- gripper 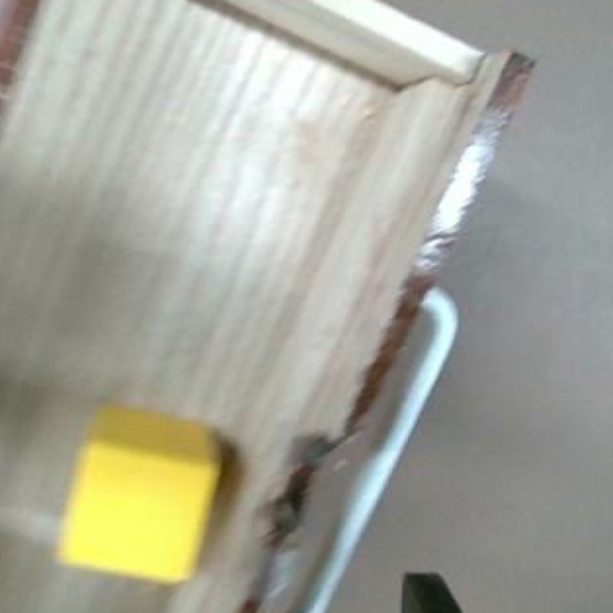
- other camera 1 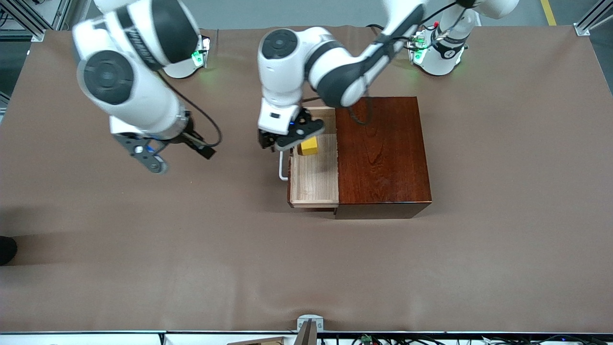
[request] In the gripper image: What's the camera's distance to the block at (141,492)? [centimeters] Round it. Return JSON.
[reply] {"value_cm": 29}
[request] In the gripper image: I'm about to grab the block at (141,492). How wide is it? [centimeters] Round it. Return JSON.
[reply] {"value_cm": 5}
